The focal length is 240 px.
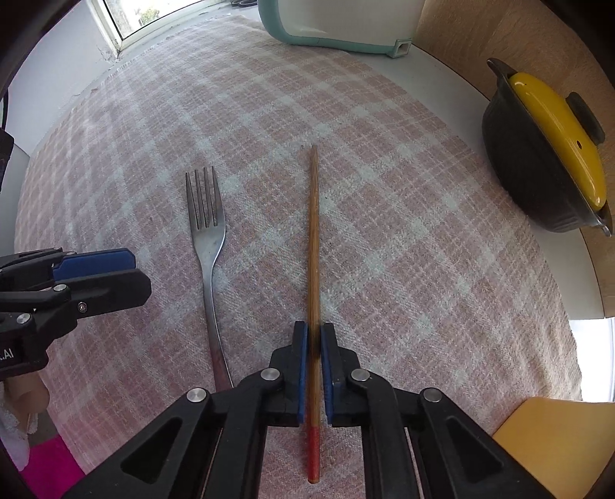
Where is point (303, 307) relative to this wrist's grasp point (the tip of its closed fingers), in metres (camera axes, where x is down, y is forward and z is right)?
(-0.014, 0.001, -0.004)

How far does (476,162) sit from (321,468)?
0.26m

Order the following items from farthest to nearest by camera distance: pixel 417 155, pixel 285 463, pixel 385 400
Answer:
pixel 417 155 → pixel 285 463 → pixel 385 400

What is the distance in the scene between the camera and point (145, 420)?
0.11 meters

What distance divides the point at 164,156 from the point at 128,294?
124 mm

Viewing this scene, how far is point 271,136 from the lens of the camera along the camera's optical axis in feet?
0.50

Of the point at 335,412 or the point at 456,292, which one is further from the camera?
the point at 456,292

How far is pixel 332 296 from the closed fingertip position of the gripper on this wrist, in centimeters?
2.3

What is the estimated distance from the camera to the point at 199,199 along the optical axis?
14.1cm

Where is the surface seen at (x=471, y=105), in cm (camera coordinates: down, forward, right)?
(-18.7, 17.7, 18.8)

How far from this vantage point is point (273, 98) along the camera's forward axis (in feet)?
0.53

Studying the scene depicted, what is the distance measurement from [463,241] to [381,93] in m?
0.15

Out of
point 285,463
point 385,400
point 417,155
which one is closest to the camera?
point 385,400

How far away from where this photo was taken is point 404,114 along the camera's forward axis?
161 mm

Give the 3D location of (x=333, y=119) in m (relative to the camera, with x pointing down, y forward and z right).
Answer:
(-0.115, 0.157, 0.018)

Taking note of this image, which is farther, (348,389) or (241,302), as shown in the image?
(241,302)

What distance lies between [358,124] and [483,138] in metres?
0.14

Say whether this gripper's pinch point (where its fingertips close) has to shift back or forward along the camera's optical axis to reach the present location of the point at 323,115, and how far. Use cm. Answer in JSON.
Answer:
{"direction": "forward", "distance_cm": 2.9}

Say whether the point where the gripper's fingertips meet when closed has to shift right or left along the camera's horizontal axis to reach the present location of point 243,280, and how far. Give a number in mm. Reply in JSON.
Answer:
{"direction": "left", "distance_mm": 39}

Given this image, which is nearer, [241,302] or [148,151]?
[241,302]

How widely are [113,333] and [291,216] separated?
0.15 meters

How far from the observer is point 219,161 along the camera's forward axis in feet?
0.48

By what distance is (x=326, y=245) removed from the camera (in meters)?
0.14

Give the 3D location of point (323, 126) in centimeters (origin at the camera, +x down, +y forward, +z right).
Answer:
(-10.6, 15.5, 1.1)

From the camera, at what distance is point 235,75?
0.17 meters

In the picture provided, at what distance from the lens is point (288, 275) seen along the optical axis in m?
0.13

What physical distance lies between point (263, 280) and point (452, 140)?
7.67 inches
